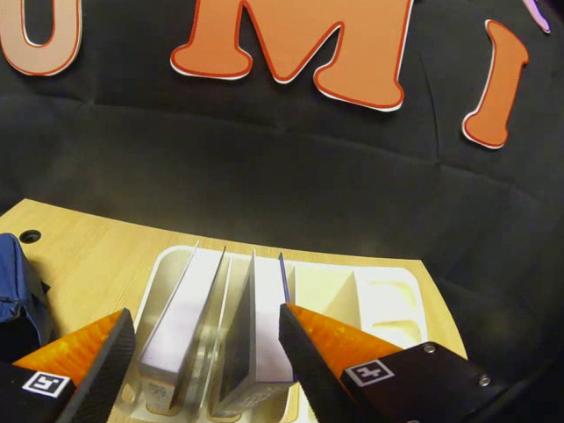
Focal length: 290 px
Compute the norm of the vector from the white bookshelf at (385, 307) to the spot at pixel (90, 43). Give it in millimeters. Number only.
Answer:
633
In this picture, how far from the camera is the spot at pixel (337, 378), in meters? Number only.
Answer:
0.086
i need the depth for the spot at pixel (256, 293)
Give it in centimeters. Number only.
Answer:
23.9
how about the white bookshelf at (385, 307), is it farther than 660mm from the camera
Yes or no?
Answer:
no
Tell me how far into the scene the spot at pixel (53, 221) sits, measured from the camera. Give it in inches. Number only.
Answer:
19.9
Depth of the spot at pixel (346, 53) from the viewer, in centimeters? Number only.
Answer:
35.5
